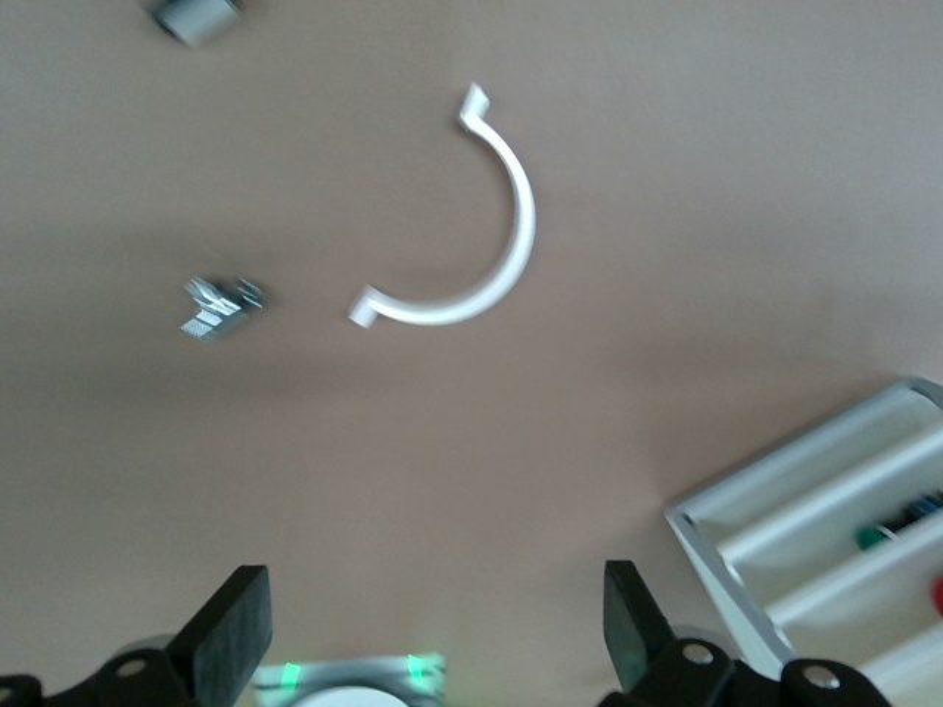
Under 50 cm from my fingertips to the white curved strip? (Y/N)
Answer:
Y
